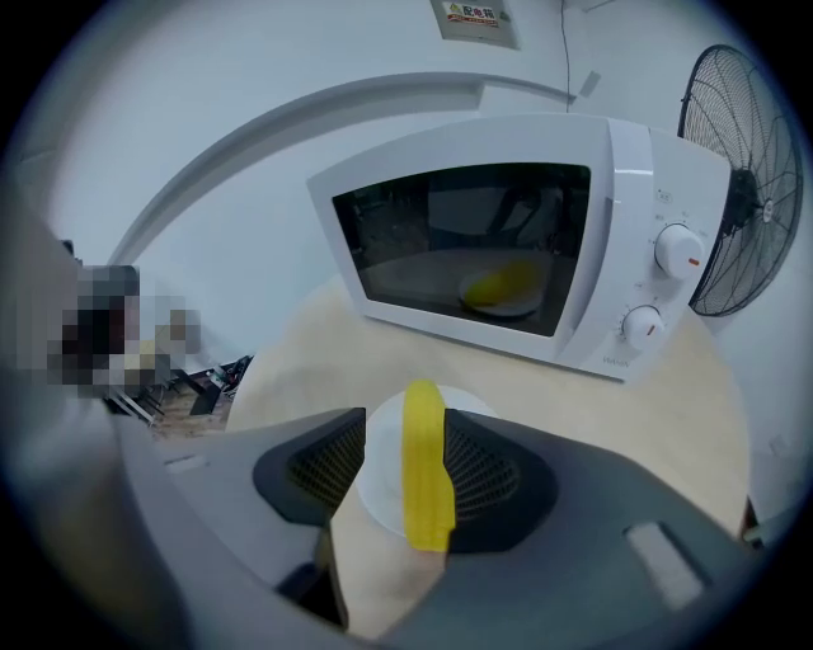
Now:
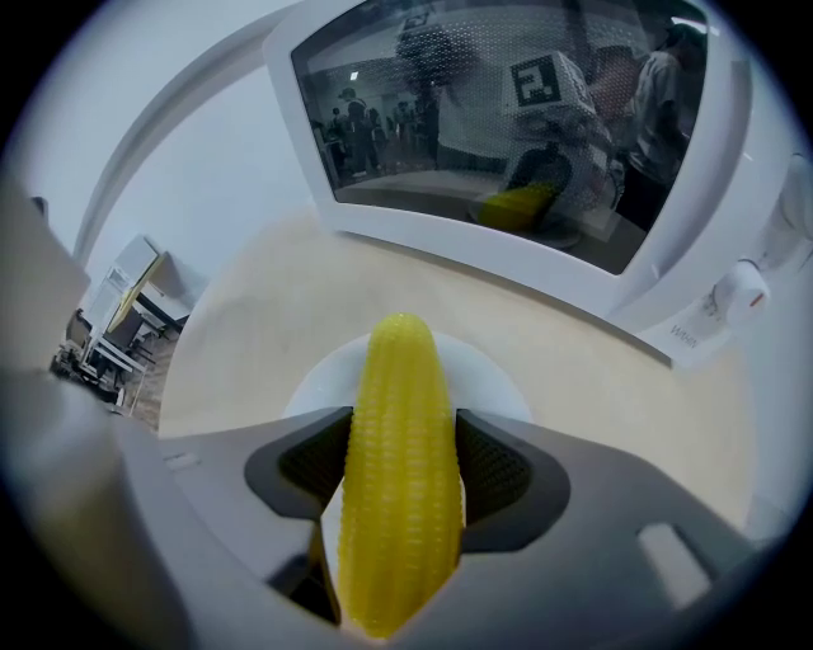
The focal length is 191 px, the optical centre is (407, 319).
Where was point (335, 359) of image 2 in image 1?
[386, 409]
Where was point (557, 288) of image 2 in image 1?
[518, 350]
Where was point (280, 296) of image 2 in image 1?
[332, 368]
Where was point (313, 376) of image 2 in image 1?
[373, 420]
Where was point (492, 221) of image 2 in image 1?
[472, 316]
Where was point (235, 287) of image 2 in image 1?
[287, 359]
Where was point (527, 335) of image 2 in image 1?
[503, 382]
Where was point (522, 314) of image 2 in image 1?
[500, 368]
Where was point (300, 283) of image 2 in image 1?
[346, 358]
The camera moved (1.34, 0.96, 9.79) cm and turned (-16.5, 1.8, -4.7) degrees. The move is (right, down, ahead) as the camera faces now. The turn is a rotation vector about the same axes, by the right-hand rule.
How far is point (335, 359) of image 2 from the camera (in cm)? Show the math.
Match in image 1: (386, 409)
Lens distortion: small
Without the rotation = (386, 409) rotated by (16.5, -1.8, 4.7) degrees = (377, 347)
Disparity in x = 377 − 335 = 42 px
Pixels from centre = 377 − 407 = -30 px
Depth = (focal length × move right − pixels from centre × move ahead) ÷ disparity = (191 × 1.34 − (-30) × 9.79) ÷ 42 = (255.94 − (-293.7)) ÷ 42 = 549.64 ÷ 42 = 13.1 cm
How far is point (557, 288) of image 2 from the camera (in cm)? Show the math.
Match in image 1: (518, 350)
Lens distortion: too large to triangulate
Estimated depth ≈ 12.6 cm
